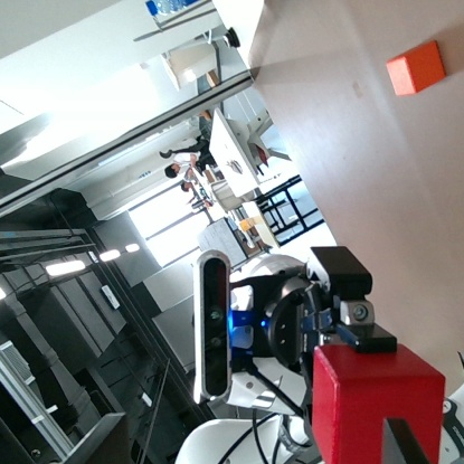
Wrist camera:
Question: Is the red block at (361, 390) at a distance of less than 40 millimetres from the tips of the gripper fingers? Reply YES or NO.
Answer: NO.

